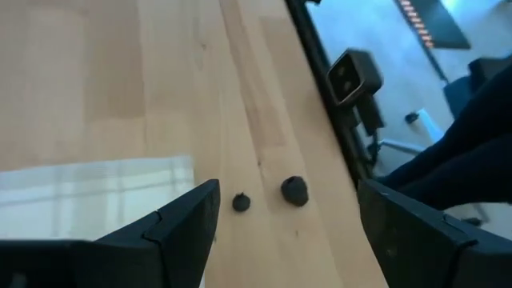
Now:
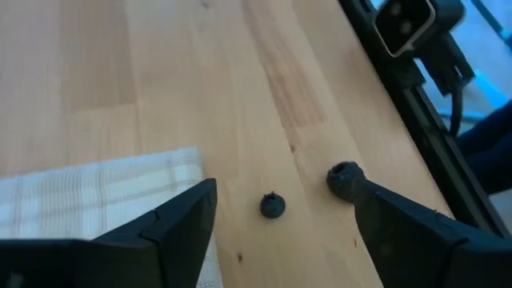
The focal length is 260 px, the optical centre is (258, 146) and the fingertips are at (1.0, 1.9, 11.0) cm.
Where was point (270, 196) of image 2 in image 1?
[240, 196]
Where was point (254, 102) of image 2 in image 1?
[234, 125]
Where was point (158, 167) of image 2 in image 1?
[163, 168]
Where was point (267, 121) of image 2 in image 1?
[242, 141]
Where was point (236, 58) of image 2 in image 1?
[224, 91]
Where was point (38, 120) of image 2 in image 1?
[65, 123]
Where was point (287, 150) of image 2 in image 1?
[255, 163]
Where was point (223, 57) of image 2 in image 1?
[214, 89]
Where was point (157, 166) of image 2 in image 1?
[162, 167]
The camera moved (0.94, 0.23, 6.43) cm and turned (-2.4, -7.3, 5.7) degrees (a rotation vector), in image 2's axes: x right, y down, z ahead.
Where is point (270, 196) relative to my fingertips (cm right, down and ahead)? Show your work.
Same point in image 1: (240, 196)
Lens distortion: small, but the point shifts too little to triangulate reliably
Estimated depth ≈ 15.4 cm
Right of the camera = (x - centre x) × depth / focal length = (270 - 258) × 15.4 / 260 = 0.7 cm
Down from the camera = (y - centre y) × depth / focal length = (196 - 146) × 15.4 / 260 = 3.0 cm
From the fingertips = (right, down, depth) - fingertips = (0.7, 3.0, 15.4) - (1.0, 1.9, 11.0) = (-0.3, 1.1, 4.4) cm
Would the fingertips close on that exact spot? no
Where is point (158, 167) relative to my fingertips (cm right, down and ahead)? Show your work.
Same point in image 1: (163, 168)
Lens distortion: small
Corrected for the turn = (163, 168) rotated by (2.4, 7.3, -5.7) degrees = (201, 164)
Parallax in x = 201 - 158 = 43 px
Pixels from centre = 201 - 258 = -57 px
Depth = (focal length × move right - pixels from centre × move ahead) / parallax = (260 × 0.94 - (-57) × 6.43) / 43 = (244.4 - (-366.51)) / 43 = 610.91 / 43 = 14.2 cm
Right of the camera = (x - centre x) × depth / focal length = (158 - 258) × 14.2 / 260 = -5.5 cm
Down from the camera = (y - centre y) × depth / focal length = (167 - 146) × 14.2 / 260 = 1.1 cm
From the fingertips = (right, down, depth) - fingertips = (-5.5, 1.1, 14.2) - (1.0, 1.9, 11.0) = (-6.5, -0.8, 3.2) cm
Would the fingertips close on that exact spot? no
